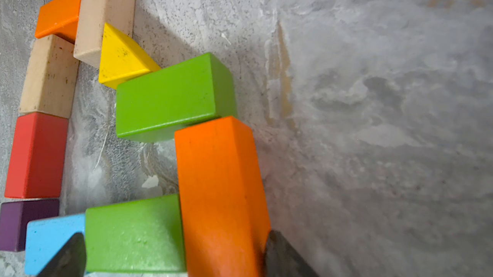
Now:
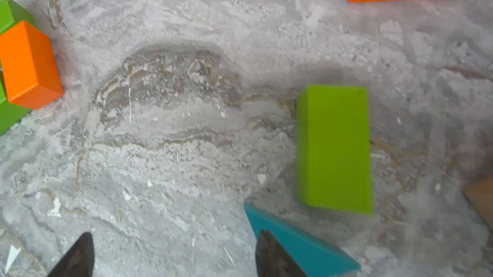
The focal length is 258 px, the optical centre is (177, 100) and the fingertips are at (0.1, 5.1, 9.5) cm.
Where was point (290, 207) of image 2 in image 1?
out of view
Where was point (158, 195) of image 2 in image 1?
out of view
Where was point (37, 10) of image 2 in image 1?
[242, 70]
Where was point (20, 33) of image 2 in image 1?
[221, 145]
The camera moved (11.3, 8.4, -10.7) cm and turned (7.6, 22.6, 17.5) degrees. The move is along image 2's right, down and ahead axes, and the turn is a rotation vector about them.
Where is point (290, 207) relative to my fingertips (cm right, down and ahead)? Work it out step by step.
Same point in image 1: out of view, so can't triangulate
Estimated depth ≈ 15.8 cm
Right of the camera ≈ 7.0 cm
Down from the camera ≈ 6.1 cm
Offset = (right, down, depth) - fingertips = (7.0, 6.1, 15.8) - (0.1, 5.1, 9.5) = (6.9, 1.0, 6.3) cm
Between the fingers? no
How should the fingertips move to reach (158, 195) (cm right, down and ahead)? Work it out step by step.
Same point in image 1: out of view, so can't triangulate
Estimated depth ≈ 18.1 cm
Right of the camera ≈ -1.3 cm
Down from the camera ≈ 6.2 cm
Offset = (right, down, depth) - fingertips = (-1.3, 6.2, 18.1) - (0.1, 5.1, 9.5) = (-1.4, 1.1, 8.6) cm
Between the fingers? no
